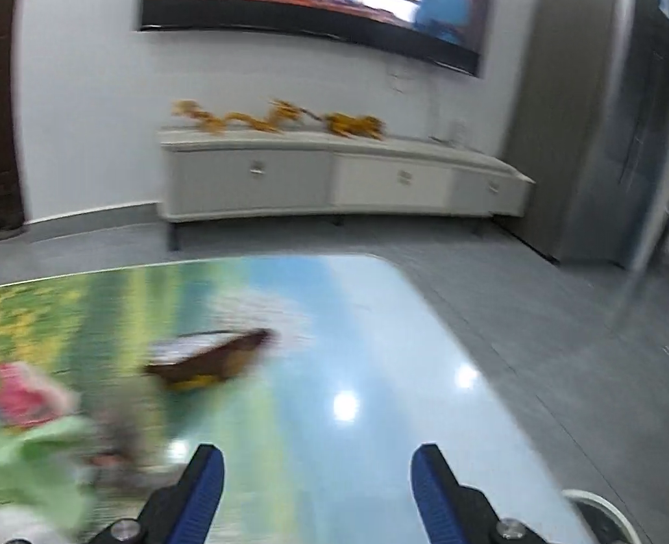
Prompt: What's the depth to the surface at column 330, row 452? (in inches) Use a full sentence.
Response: From where the picture was taken, the surface at column 330, row 452 is about 9.6 inches away.

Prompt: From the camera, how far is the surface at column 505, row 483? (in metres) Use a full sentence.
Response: In this image, the depth of the surface at column 505, row 483 is roughly 0.238 metres.

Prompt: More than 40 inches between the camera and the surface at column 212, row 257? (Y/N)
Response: Y.

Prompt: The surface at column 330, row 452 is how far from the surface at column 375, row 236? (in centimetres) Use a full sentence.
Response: In the real scene, the surface at column 375, row 236 and the surface at column 330, row 452 are separated by 155.0 centimetres, point to point.

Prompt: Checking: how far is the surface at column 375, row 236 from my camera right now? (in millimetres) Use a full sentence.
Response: From the lens, the surface at column 375, row 236 is about 1759 millimetres away.

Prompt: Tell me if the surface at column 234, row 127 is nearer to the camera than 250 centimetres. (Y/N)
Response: Y.

